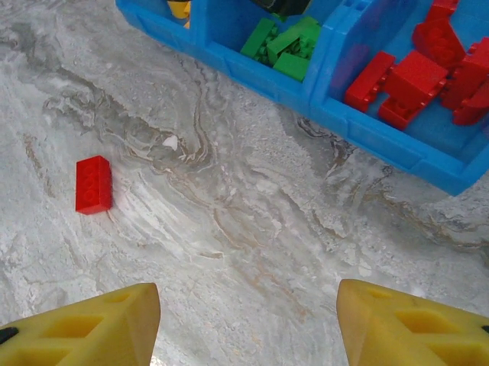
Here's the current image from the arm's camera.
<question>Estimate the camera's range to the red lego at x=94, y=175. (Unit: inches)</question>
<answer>Looks like 14 inches.</answer>
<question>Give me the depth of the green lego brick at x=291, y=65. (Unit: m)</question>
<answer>0.33 meters or so.</answer>
